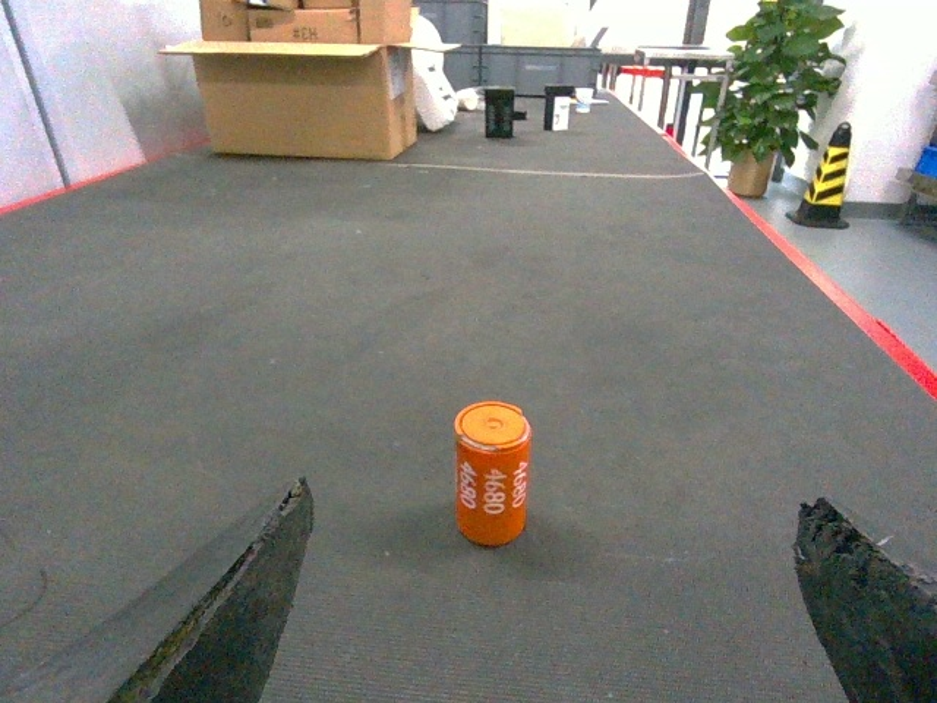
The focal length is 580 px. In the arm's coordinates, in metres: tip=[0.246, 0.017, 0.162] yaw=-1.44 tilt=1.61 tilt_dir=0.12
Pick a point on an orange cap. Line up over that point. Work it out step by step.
Orange cap: at (494, 472)
Going straight down, the gripper lands: below the picture
Offset right in the picture ≈ -0.004 m
Offset up in the picture ≈ 0.188 m
Picture right, in the arm's axes = (cos(yaw), sin(yaw)) = (cos(-1.44), sin(-1.44)) = (0.130, -0.991)
Picture up, in the arm's axes = (-sin(yaw), cos(yaw)) = (0.991, 0.130)
Move = offset right · picture right + offset up · picture up = -0.004 · (0.130, -0.991) + 0.188 · (0.991, 0.130) = (0.186, 0.028) m
Target = tip + move = (0.246, 0.017) + (0.186, 0.028) = (0.432, 0.045) m
Length of the move = √(0.186² + 0.028²) = 0.188 m
Lined up already (within 0.02 m)? 0.188 ≥ 0.02, so no
